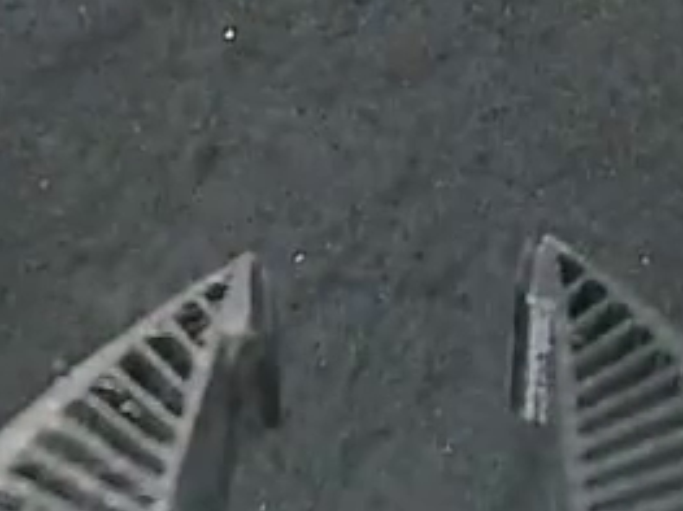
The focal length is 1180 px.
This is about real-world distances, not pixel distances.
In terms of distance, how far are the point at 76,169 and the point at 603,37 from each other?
0.10m

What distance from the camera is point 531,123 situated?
209mm

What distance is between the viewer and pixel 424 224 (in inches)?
7.99

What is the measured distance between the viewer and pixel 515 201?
204mm

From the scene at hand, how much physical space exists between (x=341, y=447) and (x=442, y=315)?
0.03 metres

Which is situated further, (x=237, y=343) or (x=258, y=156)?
(x=258, y=156)

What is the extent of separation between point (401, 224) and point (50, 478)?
110 millimetres

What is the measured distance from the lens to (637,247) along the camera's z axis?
0.20 meters

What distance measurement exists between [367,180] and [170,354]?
0.301ft

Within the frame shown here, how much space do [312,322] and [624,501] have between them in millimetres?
102

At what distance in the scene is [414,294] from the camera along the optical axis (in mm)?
199

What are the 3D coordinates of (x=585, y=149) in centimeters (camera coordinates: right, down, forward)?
(4.3, -1.9, 20.7)

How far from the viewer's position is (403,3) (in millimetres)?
217

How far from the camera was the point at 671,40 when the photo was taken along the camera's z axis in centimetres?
21.4

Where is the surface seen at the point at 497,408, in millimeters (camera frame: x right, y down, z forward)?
(25, 25, 193)

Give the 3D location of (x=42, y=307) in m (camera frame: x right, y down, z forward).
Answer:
(-0.049, 0.008, 0.199)

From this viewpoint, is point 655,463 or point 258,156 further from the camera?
point 258,156

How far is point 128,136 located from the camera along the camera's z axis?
0.21m

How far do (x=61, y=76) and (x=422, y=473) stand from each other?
3.71 inches

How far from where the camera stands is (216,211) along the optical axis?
0.20 m
